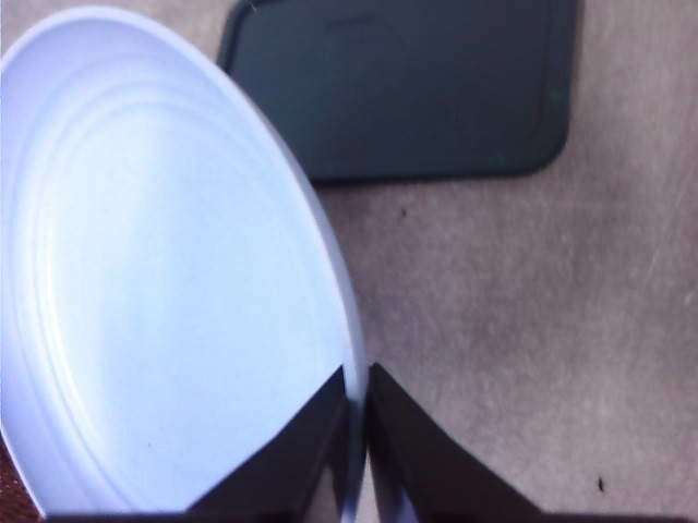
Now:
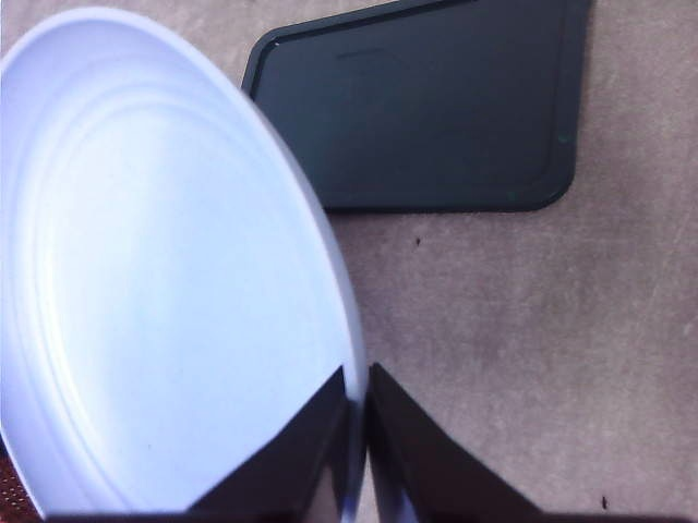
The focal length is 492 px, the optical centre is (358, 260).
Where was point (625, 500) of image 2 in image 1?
[623, 482]
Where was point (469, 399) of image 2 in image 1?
[458, 377]
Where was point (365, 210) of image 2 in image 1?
[348, 182]
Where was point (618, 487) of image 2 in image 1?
[616, 468]
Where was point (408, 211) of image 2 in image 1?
[392, 182]
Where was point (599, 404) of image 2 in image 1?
[594, 380]
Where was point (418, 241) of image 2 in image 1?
[403, 212]
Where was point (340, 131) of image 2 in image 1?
[320, 98]
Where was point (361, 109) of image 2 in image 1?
[342, 74]
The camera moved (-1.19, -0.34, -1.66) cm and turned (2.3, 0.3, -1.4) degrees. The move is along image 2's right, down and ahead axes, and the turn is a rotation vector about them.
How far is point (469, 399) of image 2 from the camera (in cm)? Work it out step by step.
Match in image 1: (458, 377)
Lens distortion: small
Corrected for the turn = (458, 377) rotated by (-2.3, -0.3, 1.4) degrees = (453, 400)
Shift in x = 453 - 469 = -16 px
Pixels from centre = 453 - 358 = 95 px
Depth = (focal length * move right - pixels from centre * move ahead) / shift = (492 * (-1.19) - 95 * (-1.66)) / (-16) = (-585.48 - (-157.7)) / (-16) = -427.78 / (-16) = 26.7 cm
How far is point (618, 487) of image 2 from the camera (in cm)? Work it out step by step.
Match in image 1: (616, 468)
Lens distortion: small
Corrected for the turn = (616, 468) rotated by (-2.3, -0.3, 1.4) degrees = (612, 497)
Shift in y = 497 - 487 = 10 px
Pixels from centre = 497 - 260 = 237 px
Depth = (focal length * move down - pixels from centre * move ahead) / shift = (492 * (-0.34) - 237 * (-1.66)) / 10 = (-167.28 - (-393.42)) / 10 = 226.14 / 10 = 22.6 cm
